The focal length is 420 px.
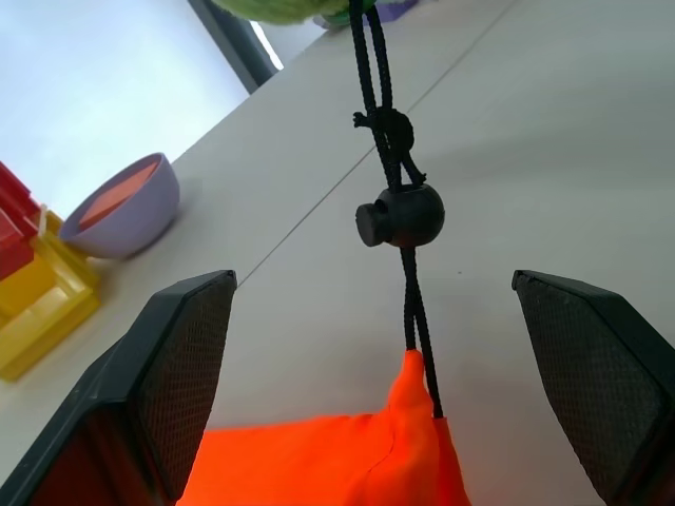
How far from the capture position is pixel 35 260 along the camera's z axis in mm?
366

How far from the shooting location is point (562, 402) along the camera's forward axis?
0.269 feet

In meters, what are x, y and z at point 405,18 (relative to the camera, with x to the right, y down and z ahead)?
(0.094, -0.325, 0.566)

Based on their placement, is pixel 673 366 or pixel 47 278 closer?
pixel 673 366

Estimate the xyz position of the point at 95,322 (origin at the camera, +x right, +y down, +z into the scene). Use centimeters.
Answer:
(-21.4, 6.0, 36.8)

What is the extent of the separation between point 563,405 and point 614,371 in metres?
0.02

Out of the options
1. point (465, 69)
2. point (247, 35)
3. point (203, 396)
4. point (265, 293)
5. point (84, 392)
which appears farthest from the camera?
point (247, 35)

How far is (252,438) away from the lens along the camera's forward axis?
178 millimetres

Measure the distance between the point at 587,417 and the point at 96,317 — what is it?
399 mm

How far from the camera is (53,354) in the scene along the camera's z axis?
0.36 metres

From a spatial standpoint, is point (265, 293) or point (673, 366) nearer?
point (673, 366)

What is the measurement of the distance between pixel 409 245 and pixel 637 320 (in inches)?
2.07

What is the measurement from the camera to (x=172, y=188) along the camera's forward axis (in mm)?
434

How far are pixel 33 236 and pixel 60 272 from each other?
0.04 meters

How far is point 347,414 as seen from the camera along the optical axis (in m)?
0.17

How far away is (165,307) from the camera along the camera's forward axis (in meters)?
0.07

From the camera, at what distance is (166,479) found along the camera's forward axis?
0.07 m
